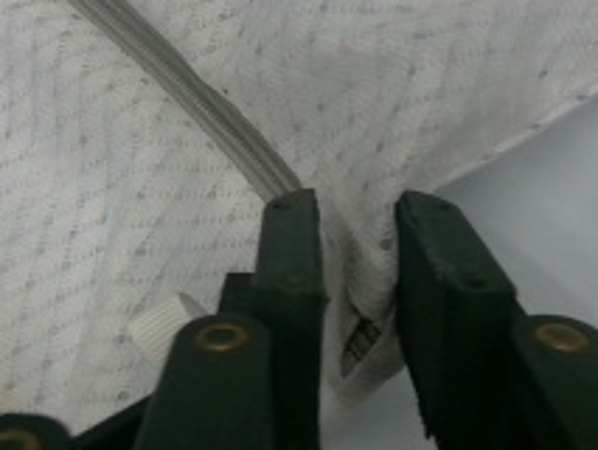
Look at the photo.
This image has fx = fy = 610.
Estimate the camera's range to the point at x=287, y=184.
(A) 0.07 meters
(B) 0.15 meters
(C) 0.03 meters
(B)
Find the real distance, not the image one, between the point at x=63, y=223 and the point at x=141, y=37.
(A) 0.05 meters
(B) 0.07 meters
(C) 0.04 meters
(A)
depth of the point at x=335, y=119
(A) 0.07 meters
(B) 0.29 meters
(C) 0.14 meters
(C)
